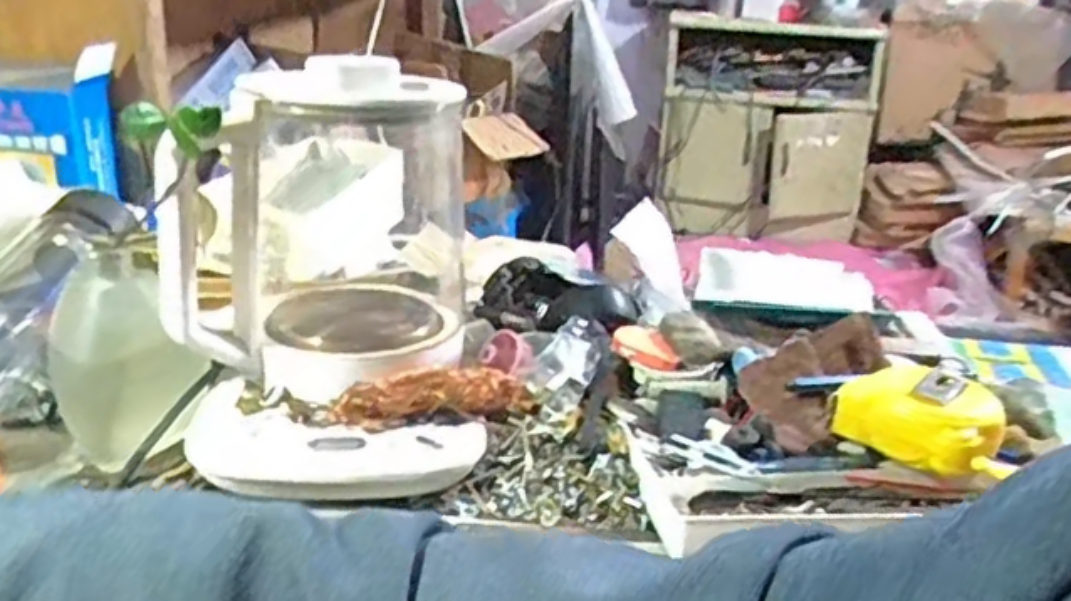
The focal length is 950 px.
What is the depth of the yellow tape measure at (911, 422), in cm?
54.7
